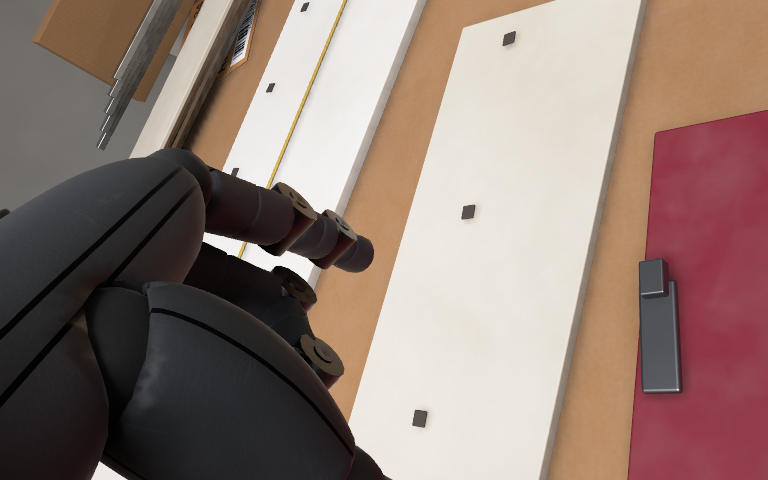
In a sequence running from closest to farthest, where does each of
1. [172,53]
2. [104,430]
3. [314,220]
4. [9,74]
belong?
[104,430] < [314,220] < [9,74] < [172,53]

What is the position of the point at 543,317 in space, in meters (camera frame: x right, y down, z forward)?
(0.144, 0.070, 0.574)

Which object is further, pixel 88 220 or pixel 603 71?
pixel 603 71

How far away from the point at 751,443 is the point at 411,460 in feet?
0.98

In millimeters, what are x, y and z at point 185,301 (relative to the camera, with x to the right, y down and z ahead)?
(-25, 8, 80)

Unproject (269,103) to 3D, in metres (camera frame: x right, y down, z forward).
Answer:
(-0.199, -0.237, 1.108)

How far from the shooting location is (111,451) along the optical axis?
7.5 cm

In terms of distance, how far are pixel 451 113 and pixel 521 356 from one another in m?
0.33

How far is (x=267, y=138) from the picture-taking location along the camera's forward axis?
106.4cm

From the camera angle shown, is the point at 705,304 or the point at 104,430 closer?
the point at 104,430

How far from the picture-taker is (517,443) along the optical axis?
1.788 ft

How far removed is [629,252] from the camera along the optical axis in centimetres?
55.5

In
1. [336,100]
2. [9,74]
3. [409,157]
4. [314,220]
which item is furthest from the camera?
[9,74]

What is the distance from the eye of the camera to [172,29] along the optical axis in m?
1.66

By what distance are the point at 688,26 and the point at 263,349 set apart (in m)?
0.64

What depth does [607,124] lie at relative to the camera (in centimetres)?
60.5

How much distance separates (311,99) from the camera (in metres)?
1.01

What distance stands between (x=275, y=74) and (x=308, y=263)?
1.456 feet

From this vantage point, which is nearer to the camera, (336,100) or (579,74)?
(579,74)

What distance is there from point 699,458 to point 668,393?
49mm

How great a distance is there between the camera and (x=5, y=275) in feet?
0.23

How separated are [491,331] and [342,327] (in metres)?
0.23

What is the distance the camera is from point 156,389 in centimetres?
7.4
